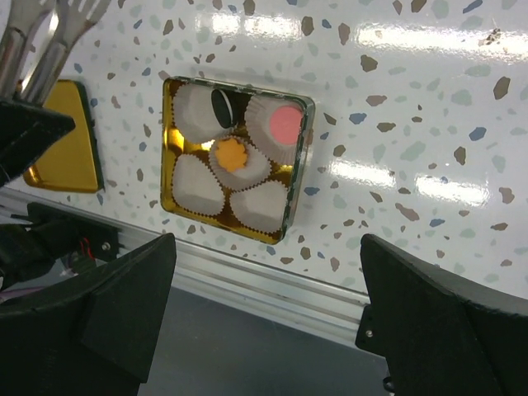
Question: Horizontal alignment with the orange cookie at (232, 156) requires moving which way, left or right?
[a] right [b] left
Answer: [b] left

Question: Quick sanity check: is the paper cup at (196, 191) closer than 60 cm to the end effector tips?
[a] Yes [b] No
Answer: [a] Yes

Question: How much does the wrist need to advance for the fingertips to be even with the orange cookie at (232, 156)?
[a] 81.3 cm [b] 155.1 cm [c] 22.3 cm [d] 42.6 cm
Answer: [c] 22.3 cm

